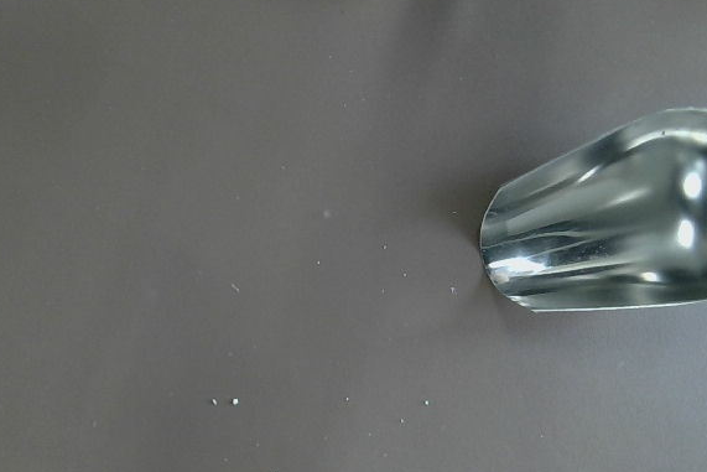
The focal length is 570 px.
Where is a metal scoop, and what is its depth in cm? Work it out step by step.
Location: (627, 216)
Edge pixels: (621, 125), (633, 307)
Apparent size = √((633 - 621)² + (307 - 125)²) = 182 px
Physical size ≈ 9.2 cm
Depth = focal length × physical size / apparent size = 570 × 9.2 / 182 = 28.8 cm
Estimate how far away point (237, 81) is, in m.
0.320
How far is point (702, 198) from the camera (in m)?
0.290
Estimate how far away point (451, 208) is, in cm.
31.9
